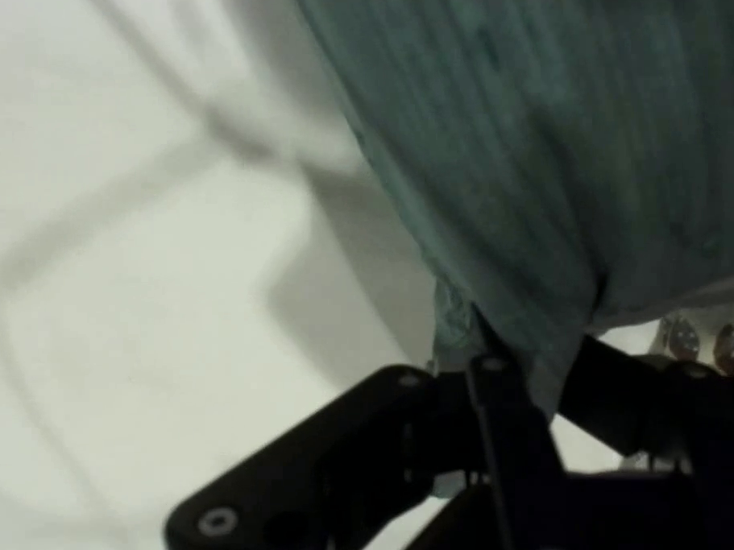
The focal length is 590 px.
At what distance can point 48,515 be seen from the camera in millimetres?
256

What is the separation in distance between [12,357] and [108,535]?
83mm

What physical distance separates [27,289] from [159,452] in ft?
0.269

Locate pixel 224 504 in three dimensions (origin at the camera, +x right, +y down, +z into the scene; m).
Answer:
(-0.021, 0.034, 0.088)

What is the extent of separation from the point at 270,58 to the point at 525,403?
0.528 ft

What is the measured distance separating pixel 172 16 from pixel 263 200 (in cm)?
7.2

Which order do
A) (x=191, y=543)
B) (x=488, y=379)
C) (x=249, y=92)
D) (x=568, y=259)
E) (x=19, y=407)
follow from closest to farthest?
(x=191, y=543) < (x=488, y=379) < (x=568, y=259) < (x=249, y=92) < (x=19, y=407)

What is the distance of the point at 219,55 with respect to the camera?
0.708 ft

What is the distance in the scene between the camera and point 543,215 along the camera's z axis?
0.142m

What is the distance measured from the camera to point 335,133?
0.709 feet

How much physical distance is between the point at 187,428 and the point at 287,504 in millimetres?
167

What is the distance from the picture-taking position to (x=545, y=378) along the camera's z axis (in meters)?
0.140

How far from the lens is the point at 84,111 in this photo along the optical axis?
22.4cm

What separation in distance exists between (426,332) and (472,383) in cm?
10.6

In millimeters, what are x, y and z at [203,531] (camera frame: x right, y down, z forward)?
(-22, 35, 83)

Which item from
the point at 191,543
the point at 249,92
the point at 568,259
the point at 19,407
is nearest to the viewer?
the point at 191,543

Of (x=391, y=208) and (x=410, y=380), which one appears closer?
(x=410, y=380)

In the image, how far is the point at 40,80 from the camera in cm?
22.4

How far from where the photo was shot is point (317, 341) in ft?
0.753

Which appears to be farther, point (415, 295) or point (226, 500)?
point (415, 295)

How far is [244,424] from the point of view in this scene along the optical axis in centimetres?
23.9

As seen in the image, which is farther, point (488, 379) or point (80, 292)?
point (80, 292)

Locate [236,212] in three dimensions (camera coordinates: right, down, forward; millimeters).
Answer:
(-48, -23, 225)
